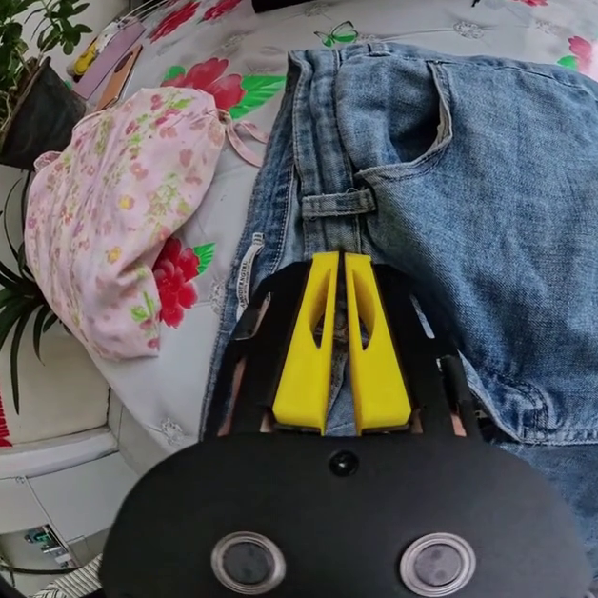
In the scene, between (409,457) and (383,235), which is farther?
(383,235)

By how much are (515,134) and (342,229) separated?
0.161m

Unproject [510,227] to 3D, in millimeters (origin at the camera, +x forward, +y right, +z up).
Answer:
(140, 144, 45)

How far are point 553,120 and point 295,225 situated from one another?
0.249 metres

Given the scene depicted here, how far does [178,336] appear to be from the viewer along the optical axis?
10.86 inches

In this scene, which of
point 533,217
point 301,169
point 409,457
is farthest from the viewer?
point 301,169

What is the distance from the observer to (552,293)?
0.413ft

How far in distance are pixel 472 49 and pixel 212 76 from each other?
1.168 feet

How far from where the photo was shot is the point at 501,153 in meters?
0.138

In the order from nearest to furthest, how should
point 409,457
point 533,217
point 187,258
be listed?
point 409,457 → point 533,217 → point 187,258

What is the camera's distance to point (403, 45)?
163 millimetres

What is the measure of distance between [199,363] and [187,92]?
285 millimetres

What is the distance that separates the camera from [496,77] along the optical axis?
13.3 cm

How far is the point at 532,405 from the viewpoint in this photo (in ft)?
0.428

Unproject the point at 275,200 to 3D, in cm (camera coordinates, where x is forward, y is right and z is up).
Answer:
(22.3, -2.2, 8.4)

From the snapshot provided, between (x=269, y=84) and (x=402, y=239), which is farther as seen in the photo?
(x=269, y=84)

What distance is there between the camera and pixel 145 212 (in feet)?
0.740

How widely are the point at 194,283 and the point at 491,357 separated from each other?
27.3 centimetres

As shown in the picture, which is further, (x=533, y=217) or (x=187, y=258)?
(x=187, y=258)

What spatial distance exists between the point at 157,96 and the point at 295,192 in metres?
0.213

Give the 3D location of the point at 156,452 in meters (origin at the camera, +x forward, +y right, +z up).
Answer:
(0.290, -0.183, -0.195)

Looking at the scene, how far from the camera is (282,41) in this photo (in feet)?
0.858

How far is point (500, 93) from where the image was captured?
0.134 meters
